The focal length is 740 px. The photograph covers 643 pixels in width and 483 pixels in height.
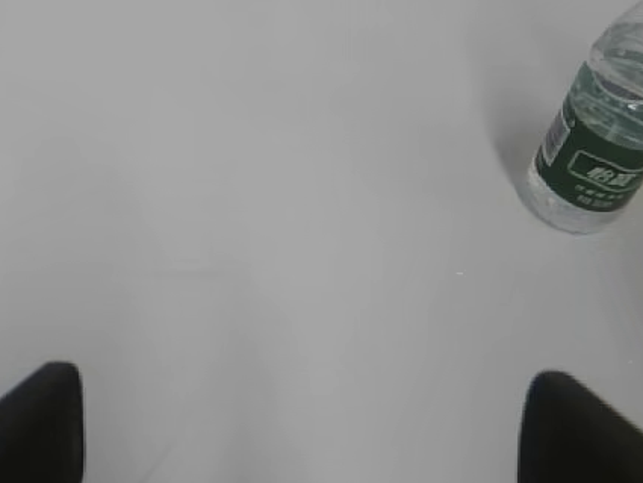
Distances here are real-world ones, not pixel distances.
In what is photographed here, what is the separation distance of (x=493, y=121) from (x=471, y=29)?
0.096m

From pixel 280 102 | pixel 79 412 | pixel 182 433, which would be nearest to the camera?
pixel 79 412

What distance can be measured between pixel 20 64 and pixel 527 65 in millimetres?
349

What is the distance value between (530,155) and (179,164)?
0.222 m

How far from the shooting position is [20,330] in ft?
1.225

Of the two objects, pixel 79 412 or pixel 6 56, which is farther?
pixel 6 56

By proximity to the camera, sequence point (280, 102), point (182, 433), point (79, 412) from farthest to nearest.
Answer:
point (280, 102) → point (182, 433) → point (79, 412)

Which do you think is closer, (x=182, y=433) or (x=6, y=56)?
(x=182, y=433)

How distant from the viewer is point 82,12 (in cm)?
52.2

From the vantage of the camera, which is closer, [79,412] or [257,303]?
[79,412]

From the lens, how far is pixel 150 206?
16.78 inches

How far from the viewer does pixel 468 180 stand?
18.13 inches

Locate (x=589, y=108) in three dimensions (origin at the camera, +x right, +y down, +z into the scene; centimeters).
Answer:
(13.6, -6.8, 38.2)

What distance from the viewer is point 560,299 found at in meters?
0.415

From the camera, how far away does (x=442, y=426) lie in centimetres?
36.5

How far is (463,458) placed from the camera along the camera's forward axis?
35.7 centimetres

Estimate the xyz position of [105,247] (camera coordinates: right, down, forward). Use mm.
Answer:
(-119, 3, 407)

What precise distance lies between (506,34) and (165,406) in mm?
367

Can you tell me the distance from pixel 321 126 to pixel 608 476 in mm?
398

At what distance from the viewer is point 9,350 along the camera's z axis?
0.366 metres

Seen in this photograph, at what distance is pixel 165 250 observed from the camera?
1.343 ft

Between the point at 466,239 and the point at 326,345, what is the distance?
109 millimetres

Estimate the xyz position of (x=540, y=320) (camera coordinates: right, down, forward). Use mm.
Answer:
(117, 42, 406)
